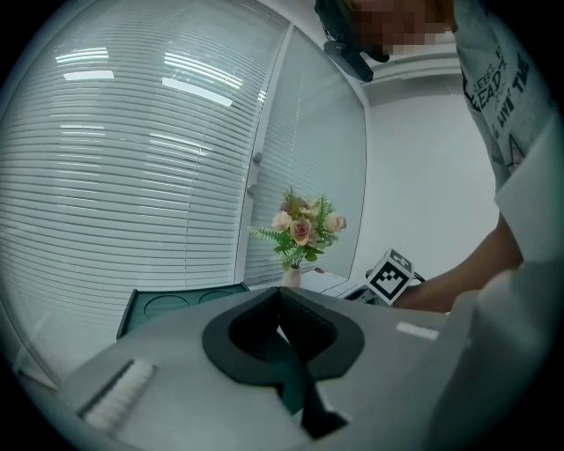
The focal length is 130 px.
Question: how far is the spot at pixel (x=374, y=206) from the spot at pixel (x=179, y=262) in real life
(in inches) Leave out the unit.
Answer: 56.5

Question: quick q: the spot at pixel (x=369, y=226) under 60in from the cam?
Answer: yes

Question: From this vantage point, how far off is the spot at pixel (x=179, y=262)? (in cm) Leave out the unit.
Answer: 32.3

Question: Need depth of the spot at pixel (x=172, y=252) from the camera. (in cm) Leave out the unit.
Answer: 30.9

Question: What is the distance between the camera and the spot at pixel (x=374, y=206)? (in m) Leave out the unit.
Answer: 1.099

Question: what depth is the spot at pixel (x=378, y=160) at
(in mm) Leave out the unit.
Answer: 1097

